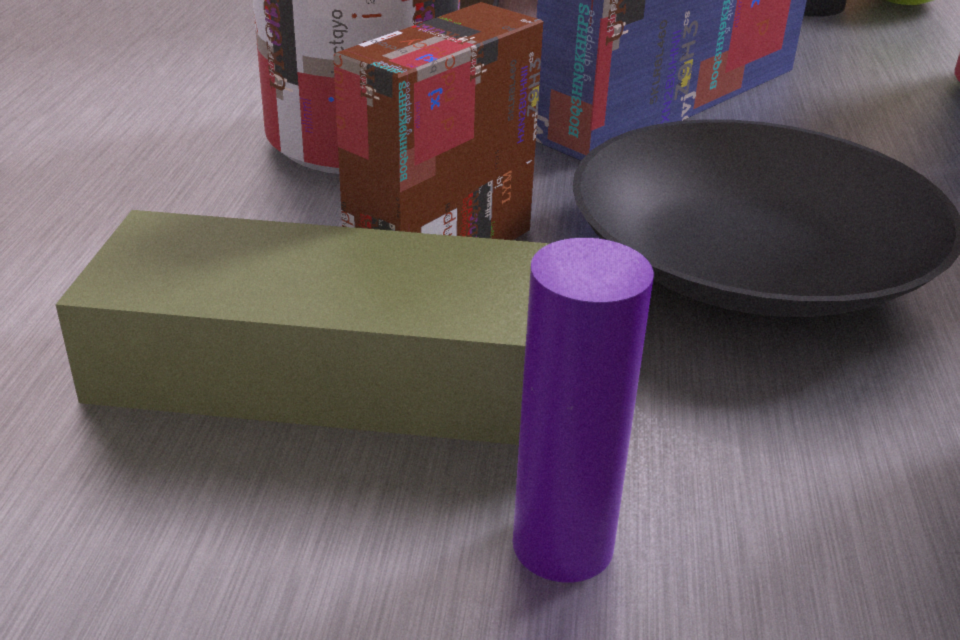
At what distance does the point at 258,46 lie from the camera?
1.454ft

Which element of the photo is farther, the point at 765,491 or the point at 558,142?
the point at 558,142

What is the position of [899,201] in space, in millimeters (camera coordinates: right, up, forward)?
(162, 46, 407)

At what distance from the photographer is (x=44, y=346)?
0.345m

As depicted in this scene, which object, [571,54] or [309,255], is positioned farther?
[571,54]

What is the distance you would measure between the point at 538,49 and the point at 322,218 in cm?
11.1

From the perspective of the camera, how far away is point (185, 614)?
0.256m

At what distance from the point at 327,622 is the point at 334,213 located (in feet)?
0.676

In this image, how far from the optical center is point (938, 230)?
38.2 cm

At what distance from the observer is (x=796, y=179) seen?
1.428ft

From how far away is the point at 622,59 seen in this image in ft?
1.486

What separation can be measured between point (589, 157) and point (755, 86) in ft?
0.588

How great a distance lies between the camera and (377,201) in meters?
0.354

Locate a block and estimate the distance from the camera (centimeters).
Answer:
[304,325], 29.6 centimeters

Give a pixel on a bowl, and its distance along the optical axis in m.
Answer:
(768, 215), 0.425 m

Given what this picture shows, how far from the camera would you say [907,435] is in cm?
32.0

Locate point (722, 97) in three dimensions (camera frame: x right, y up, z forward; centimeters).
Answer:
(12.1, 11.1, 52.8)

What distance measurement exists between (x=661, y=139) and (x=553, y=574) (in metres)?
0.227
